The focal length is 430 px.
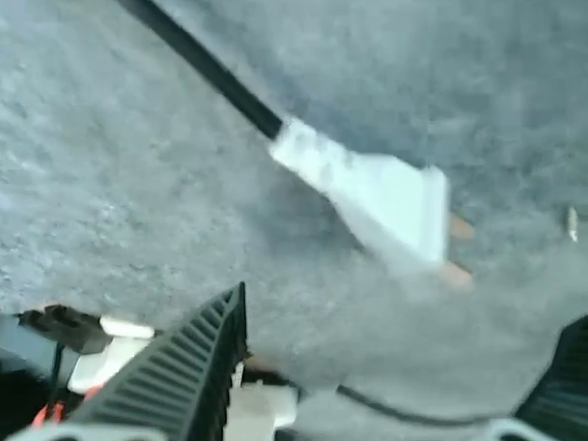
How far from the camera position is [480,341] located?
170mm

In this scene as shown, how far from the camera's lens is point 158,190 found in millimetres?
112

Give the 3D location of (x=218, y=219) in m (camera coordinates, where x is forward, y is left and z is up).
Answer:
(0.119, 0.021, 0.000)

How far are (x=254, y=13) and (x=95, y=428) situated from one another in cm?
7.4

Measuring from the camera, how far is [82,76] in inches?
3.40

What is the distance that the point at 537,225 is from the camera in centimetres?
11.2

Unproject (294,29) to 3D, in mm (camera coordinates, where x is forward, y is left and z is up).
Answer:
(76, 0, 33)

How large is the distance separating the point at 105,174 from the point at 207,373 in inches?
2.19

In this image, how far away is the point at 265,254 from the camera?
0.433ft

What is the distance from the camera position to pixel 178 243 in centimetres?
13.0

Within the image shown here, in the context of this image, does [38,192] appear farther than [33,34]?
Yes

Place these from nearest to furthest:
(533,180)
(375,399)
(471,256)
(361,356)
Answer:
1. (533,180)
2. (471,256)
3. (361,356)
4. (375,399)

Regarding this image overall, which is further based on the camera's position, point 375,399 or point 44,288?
point 375,399

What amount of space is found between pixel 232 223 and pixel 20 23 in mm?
65

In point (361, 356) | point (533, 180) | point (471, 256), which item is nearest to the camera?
point (533, 180)

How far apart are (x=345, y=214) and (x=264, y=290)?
69 mm

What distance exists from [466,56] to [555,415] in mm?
62

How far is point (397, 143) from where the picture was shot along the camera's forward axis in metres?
0.094

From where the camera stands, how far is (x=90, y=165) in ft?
0.349

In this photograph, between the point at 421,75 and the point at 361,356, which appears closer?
the point at 421,75

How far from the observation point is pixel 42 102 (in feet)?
0.302

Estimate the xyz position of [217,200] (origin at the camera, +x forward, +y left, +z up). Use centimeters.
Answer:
(11.3, 2.0, 0.5)

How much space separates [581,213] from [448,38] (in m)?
0.062
